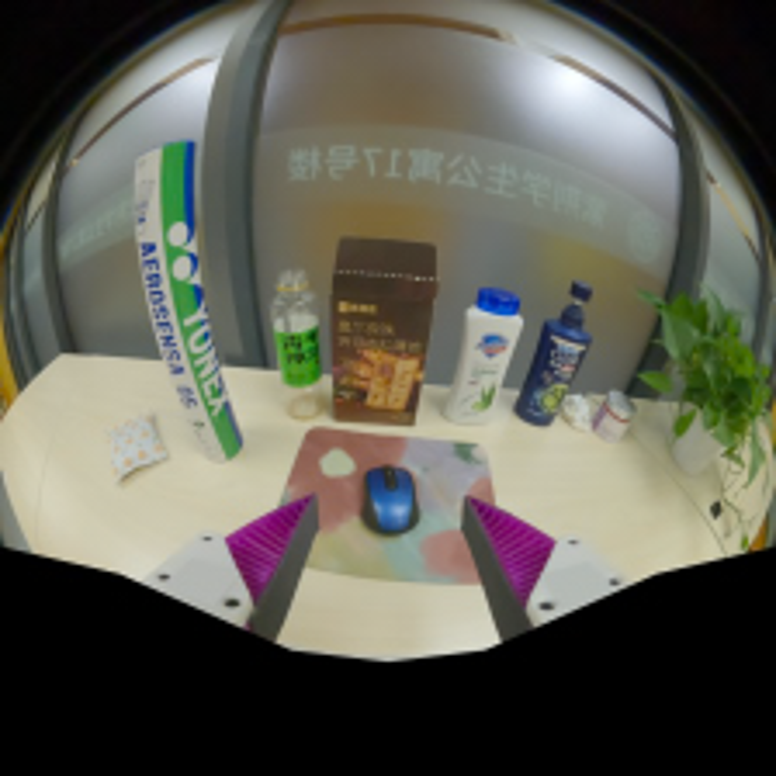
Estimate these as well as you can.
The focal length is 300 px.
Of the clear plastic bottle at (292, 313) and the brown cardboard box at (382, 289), the brown cardboard box is taller.
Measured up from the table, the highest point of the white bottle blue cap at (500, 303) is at 8 inches.
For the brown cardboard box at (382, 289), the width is 4 inches.
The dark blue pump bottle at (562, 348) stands 8 inches high.
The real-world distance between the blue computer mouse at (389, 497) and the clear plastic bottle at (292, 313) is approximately 9 inches.
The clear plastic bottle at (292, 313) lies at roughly 14 inches from the camera.
